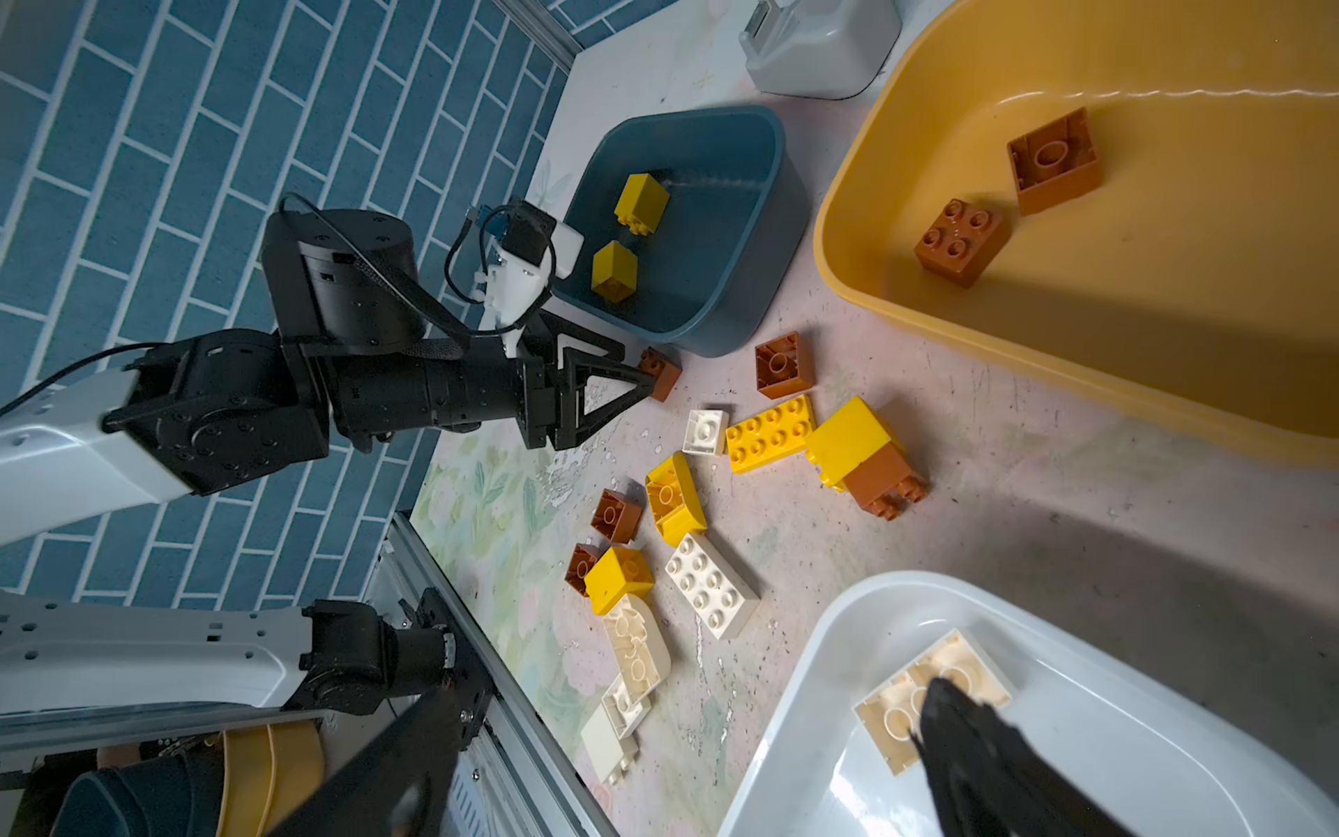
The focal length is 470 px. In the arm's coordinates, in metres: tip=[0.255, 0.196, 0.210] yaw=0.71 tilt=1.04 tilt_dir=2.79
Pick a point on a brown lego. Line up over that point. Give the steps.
Brown lego: at (1053, 155)
Spot straight below the gripper: (918, 668)
Error right in the picture ≈ 0.106 m
Error up in the picture ≈ 0.224 m
Picture right, in the arm's axes = (cos(yaw), sin(yaw)) = (cos(0.71), sin(0.71)) = (0.758, 0.652)
Picture up, in the arm's axes = (-sin(yaw), cos(yaw)) = (-0.652, 0.758)
Move = error right × picture right + error up × picture up = 0.106 × (0.758, 0.652) + 0.224 × (-0.652, 0.758) = (-0.066, 0.239) m
New position = tip + move = (0.255, 0.196) + (-0.066, 0.239) = (0.189, 0.435) m
Length of the move = √((-0.066)² + 0.239²) = 0.248 m
Lined up before moving (within 0.02 m)? 0.248 ≥ 0.02, so no
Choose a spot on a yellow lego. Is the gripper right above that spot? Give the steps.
Yellow lego: at (769, 437)
Spot straight below the gripper: (918, 668)
Error right in the picture ≈ -0.072 m
Error up in the picture ≈ 0.129 m
Picture right, in the arm's axes = (cos(yaw), sin(yaw)) = (cos(0.71), sin(0.71)) = (0.758, 0.652)
Picture up, in the arm's axes = (-sin(yaw), cos(yaw)) = (-0.652, 0.758)
Move = error right × picture right + error up × picture up = -0.072 × (0.758, 0.652) + 0.129 × (-0.652, 0.758) = (-0.139, 0.051) m
New position = tip + move = (0.255, 0.196) + (-0.139, 0.051) = (0.116, 0.247) m
Length of the move = √((-0.139)² + 0.051²) = 0.148 m
Lined up (within 0.02 m)? 0.148 ≥ 0.02, so no
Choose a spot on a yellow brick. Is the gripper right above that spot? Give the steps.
Yellow brick: at (644, 199)
Spot straight below the gripper: (918, 668)
Error right in the picture ≈ -0.170 m
Error up in the picture ≈ 0.379 m
Picture right, in the arm's axes = (cos(yaw), sin(yaw)) = (cos(0.71), sin(0.71)) = (0.758, 0.652)
Picture up, in the arm's axes = (-sin(yaw), cos(yaw)) = (-0.652, 0.758)
Move = error right × picture right + error up × picture up = -0.170 × (0.758, 0.652) + 0.379 × (-0.652, 0.758) = (-0.376, 0.176) m
New position = tip + move = (0.255, 0.196) + (-0.376, 0.176) = (-0.121, 0.372) m
Length of the move = √((-0.376)² + 0.176²) = 0.415 m
Lined up (within 0.02 m)? 0.415 ≥ 0.02, so no
